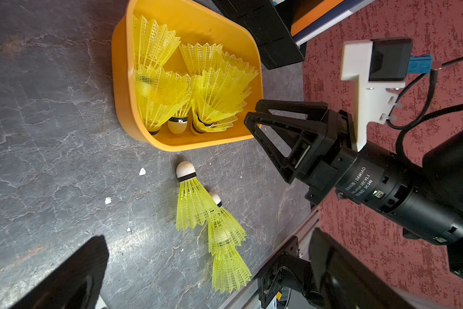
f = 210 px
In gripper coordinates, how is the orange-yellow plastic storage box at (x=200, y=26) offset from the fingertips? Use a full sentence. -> Relative to the jaws and in their own frame, the orange-yellow plastic storage box at (x=200, y=26) is 1.2 cm to the left, 6.7 cm up and 26.8 cm forward.
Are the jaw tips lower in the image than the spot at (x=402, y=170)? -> Yes.
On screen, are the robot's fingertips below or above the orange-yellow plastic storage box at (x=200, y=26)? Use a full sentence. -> In the photo, the robot's fingertips are below the orange-yellow plastic storage box at (x=200, y=26).
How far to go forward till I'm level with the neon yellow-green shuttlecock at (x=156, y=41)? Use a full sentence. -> The forward offset of the neon yellow-green shuttlecock at (x=156, y=41) from the gripper's fingertips along the gripper's pointing direction is 18.2 cm.
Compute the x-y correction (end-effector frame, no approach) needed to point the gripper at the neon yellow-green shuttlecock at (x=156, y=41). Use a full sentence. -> For a straight-on approach to the neon yellow-green shuttlecock at (x=156, y=41), shift the end effector 5.7 cm to the left and 5.9 cm up.
